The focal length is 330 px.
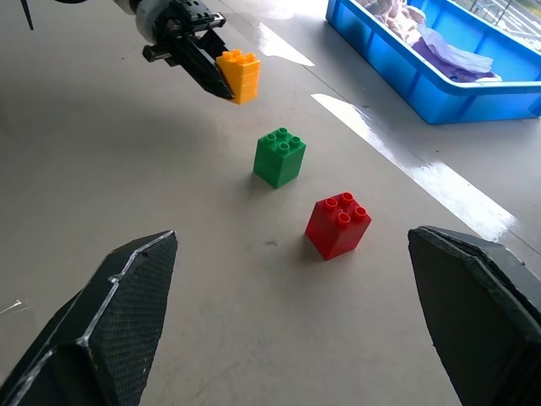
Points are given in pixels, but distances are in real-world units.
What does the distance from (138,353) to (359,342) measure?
0.560 feet

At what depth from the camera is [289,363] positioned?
0.195 m

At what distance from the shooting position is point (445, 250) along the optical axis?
0.079m

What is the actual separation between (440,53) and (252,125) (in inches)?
11.37

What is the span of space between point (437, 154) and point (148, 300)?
365 millimetres

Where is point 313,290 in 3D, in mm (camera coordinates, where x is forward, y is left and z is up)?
(230, -32, -60)

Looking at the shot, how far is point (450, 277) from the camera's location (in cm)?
7.7

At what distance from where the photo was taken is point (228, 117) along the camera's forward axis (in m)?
0.354

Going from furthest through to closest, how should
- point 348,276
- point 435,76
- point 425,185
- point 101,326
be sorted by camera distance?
point 435,76 > point 425,185 > point 348,276 > point 101,326

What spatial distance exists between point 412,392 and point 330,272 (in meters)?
0.087

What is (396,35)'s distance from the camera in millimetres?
471

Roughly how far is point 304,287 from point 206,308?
0.068 m

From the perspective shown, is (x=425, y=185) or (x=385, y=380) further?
(x=425, y=185)

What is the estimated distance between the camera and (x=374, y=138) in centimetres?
36.7

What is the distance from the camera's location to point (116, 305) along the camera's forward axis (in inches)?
2.56

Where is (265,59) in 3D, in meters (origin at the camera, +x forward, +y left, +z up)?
(0.453, 0.003, 0.198)

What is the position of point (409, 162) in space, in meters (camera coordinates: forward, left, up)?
(0.346, -0.149, 0.043)

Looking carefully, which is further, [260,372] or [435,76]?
[435,76]

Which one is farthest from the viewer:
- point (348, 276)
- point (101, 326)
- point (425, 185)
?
point (425, 185)

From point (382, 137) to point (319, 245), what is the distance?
18.3cm

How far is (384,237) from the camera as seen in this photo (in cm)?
27.0

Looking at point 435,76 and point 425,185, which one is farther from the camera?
point 435,76

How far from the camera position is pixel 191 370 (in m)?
0.186
